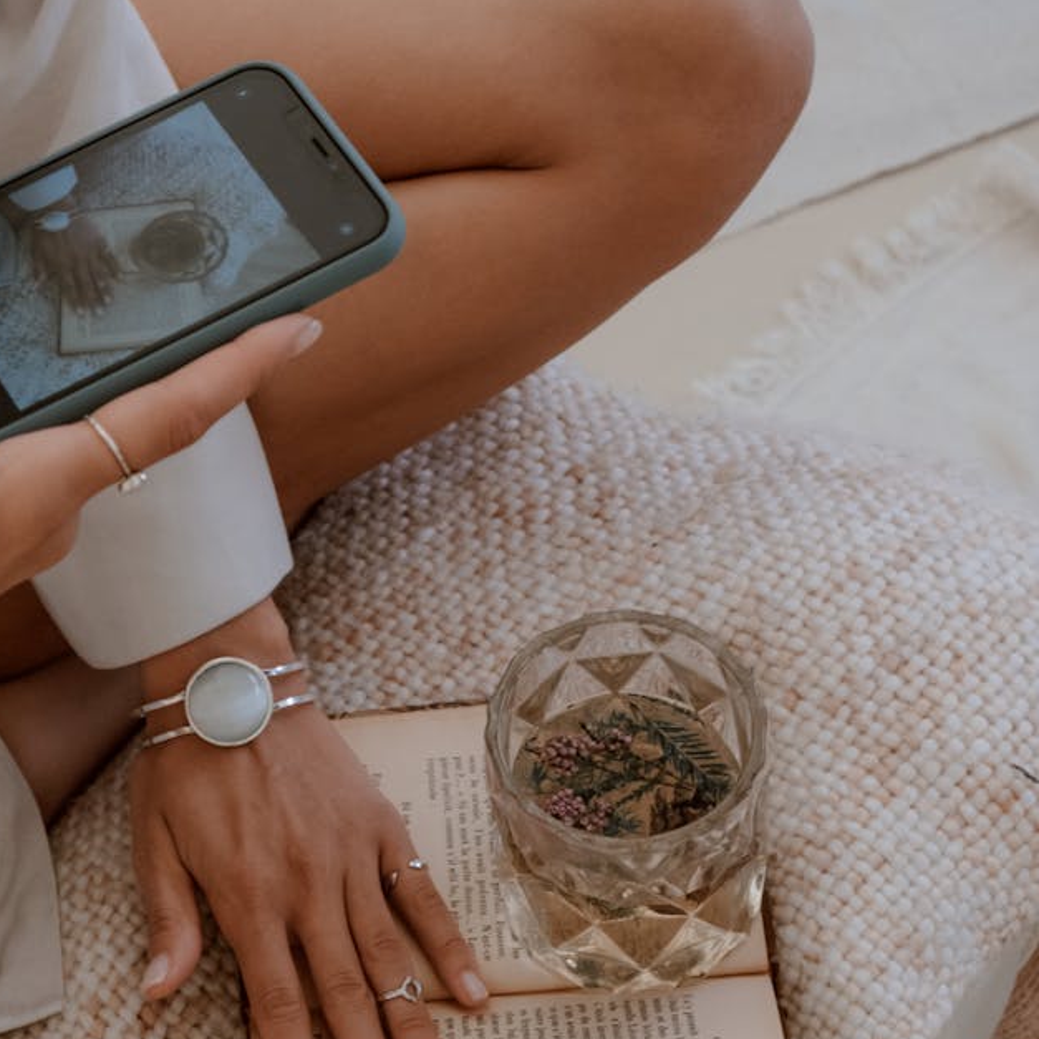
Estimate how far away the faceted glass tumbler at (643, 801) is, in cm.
67.1
